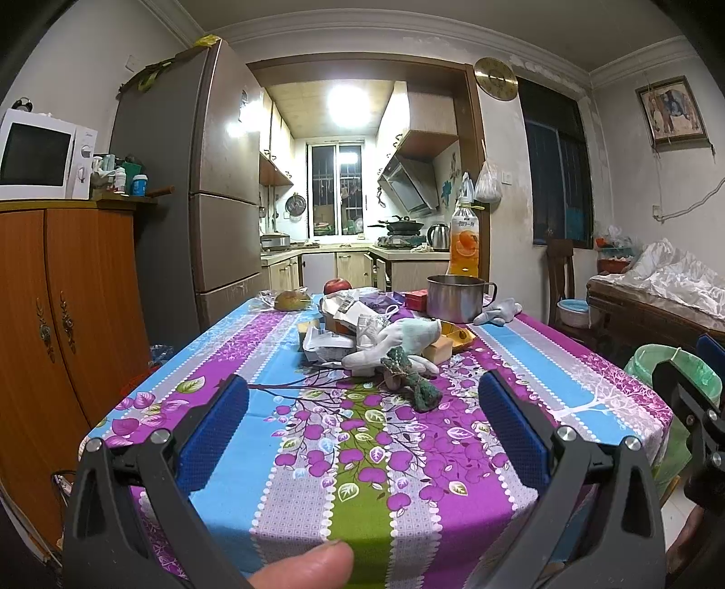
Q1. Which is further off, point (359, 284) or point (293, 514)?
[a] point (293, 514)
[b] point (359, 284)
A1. b

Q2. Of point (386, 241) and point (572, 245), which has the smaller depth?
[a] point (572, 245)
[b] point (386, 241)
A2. a

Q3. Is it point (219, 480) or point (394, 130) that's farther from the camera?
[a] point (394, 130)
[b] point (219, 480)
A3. a

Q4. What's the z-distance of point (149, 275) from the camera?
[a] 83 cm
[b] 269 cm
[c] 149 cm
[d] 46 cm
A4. a

